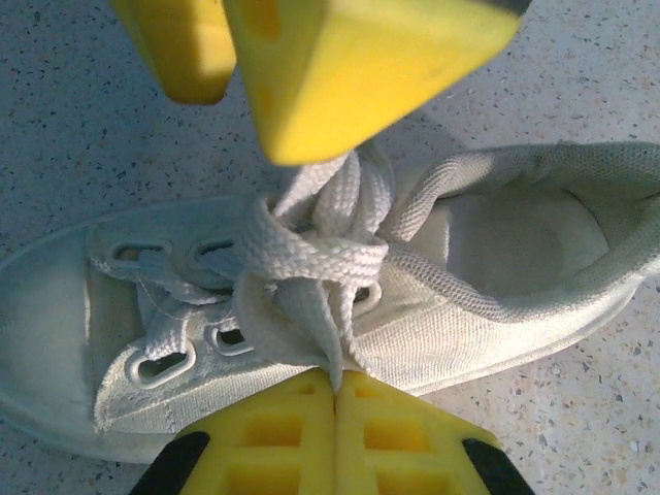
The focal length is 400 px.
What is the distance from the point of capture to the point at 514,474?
5.4 centimetres

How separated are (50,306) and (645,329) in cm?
24.2

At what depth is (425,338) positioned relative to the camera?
0.105 meters

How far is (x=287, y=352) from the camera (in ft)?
0.275

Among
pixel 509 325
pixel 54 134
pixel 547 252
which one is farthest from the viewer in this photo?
pixel 54 134

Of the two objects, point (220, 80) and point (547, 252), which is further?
point (547, 252)

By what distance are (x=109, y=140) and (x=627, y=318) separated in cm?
26.8

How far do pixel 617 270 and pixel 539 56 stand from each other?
171 mm

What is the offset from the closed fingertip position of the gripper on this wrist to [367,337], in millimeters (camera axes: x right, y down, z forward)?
(9, -10, 13)

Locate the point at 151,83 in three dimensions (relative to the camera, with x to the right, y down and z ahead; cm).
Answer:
(-9.8, -9.0, 21.8)

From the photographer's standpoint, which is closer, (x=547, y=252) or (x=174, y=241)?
(x=174, y=241)

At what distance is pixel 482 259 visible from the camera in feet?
0.528

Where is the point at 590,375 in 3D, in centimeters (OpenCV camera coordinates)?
(11.5, 5.7, 17.5)

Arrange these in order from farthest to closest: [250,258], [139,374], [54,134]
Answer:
[54,134] > [139,374] > [250,258]

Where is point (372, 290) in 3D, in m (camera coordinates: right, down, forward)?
(0.011, 0.011, 0.101)

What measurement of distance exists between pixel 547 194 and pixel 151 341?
0.502 ft

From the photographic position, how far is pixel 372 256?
3.25 inches

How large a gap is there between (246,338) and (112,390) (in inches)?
2.73

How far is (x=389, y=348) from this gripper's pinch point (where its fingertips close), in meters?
0.022

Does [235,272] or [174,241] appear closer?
[235,272]

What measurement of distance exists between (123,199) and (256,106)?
0.161m

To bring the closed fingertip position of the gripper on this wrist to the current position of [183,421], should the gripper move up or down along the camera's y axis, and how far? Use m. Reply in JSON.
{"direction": "down", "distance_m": 0.022}

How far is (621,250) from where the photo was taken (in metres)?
0.112

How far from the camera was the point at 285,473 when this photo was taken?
0.191ft

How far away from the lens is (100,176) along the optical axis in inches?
7.89

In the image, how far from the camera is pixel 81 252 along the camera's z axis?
0.445ft

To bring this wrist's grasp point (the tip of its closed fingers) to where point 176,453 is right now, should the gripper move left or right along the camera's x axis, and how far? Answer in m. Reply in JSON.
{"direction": "left", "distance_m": 0.024}
